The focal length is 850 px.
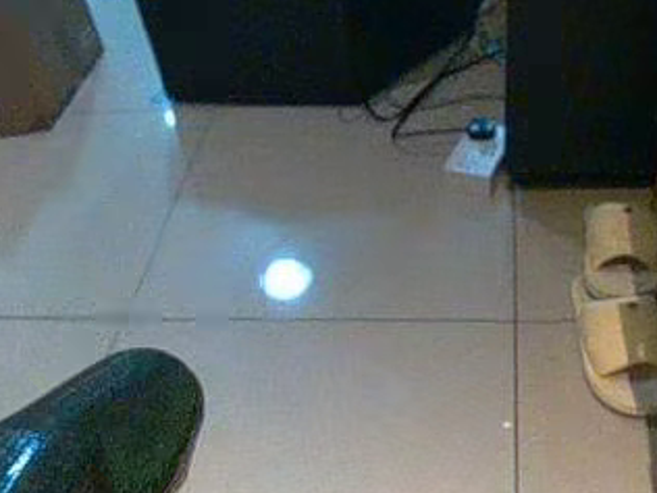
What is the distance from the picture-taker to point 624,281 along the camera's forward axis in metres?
0.976

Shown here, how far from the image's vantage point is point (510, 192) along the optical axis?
1173 millimetres

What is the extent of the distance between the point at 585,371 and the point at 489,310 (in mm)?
141

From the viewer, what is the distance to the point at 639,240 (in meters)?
0.997

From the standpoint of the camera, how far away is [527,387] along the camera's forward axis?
3.082 ft

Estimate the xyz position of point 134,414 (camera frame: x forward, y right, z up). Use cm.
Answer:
(8.7, -2.0, -1.8)

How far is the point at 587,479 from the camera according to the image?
85.1cm

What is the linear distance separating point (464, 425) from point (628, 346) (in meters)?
0.201

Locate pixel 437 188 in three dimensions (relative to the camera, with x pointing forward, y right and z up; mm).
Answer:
(1197, 155, 80)

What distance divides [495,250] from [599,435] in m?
0.299

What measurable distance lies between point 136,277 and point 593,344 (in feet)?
1.974

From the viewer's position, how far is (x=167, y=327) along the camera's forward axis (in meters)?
1.077

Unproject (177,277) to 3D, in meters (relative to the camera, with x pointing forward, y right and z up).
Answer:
(1.139, -0.200, -0.044)

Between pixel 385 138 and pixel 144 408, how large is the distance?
122.1 centimetres

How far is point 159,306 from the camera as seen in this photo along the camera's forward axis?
1.106m

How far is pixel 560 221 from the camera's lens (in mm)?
1119

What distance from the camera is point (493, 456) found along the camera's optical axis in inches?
34.87
